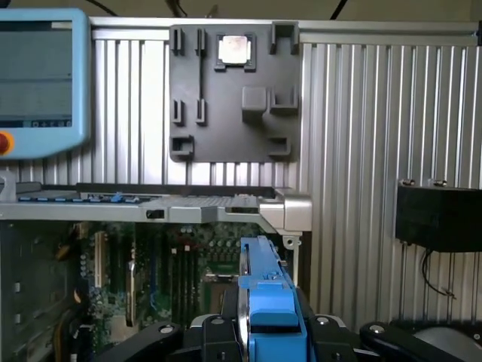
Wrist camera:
Query: Planning a pinch grasp on the grey parts holder: how wide is it in cm? Number only.
Result: 20.1
Query: Depth to the grey parts holder, please. Measure in cm. Number only.
Result: 46.9
